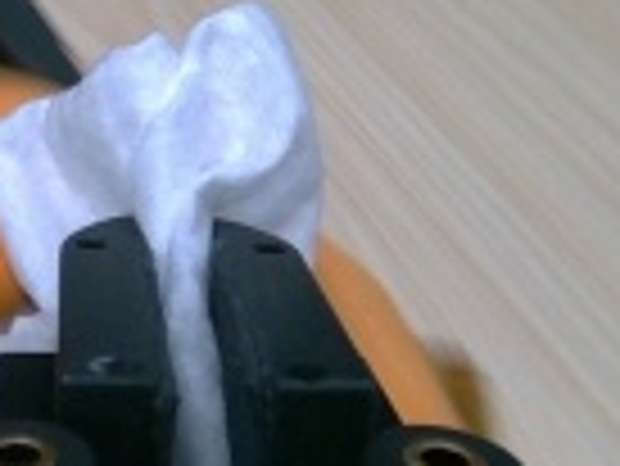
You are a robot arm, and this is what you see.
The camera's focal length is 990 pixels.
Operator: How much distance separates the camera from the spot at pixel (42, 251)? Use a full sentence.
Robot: The spot at pixel (42, 251) has a depth from the camera of 11.0 centimeters.
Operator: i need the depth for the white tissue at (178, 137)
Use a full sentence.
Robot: Along the camera's viewing axis, the white tissue at (178, 137) is 11.4 centimeters out.
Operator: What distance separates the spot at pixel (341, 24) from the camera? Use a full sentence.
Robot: The z-distance from the camera to the spot at pixel (341, 24) is 34.6 centimeters.
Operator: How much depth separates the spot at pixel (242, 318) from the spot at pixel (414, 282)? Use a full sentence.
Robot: The depth offset of the spot at pixel (414, 282) relative to the spot at pixel (242, 318) is 19.1 centimeters.
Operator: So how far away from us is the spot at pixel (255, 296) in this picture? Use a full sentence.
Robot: The camera depth at the spot at pixel (255, 296) is 8.9 centimeters.
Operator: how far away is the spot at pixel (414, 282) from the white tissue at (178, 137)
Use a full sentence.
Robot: Measured point to point, the white tissue at (178, 137) and the spot at pixel (414, 282) are 17.0 centimeters apart.
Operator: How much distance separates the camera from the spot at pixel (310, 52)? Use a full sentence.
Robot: Relative to the camera, the spot at pixel (310, 52) sits at a depth of 33.2 centimeters.
